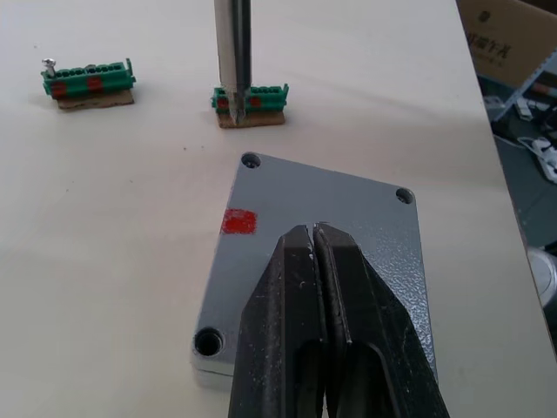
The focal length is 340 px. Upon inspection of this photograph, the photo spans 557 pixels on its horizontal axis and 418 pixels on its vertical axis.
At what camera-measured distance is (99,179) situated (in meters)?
0.17

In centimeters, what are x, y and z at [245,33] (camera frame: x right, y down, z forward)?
(-0.9, -4.3, 8.5)

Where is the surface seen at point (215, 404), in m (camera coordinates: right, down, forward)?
(-0.025, 0.075, 0.129)

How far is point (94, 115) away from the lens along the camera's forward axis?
19.7 centimetres

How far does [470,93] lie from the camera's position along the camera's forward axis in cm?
30.0

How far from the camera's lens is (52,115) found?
0.19m

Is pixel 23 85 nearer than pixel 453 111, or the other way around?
pixel 23 85

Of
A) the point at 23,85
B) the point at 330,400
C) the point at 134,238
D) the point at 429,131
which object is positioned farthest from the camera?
the point at 429,131

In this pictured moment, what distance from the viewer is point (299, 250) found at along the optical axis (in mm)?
78

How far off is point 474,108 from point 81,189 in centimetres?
29.9

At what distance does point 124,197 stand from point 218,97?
80mm

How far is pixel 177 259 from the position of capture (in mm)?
159

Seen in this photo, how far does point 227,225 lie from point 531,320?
0.18 meters

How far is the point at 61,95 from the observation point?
191 millimetres

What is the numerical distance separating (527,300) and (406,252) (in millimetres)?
122

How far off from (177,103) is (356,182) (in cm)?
13.7

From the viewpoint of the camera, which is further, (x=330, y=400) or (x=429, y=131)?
(x=429, y=131)

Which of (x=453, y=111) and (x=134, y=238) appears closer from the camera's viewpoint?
(x=134, y=238)

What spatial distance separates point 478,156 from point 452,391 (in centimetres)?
17.2

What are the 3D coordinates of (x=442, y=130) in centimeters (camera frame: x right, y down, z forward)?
(12.4, -5.9, 26.0)

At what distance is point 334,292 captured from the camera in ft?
0.22

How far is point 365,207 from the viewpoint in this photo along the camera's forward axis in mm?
129

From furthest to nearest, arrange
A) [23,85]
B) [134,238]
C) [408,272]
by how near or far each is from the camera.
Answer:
[23,85] → [134,238] → [408,272]
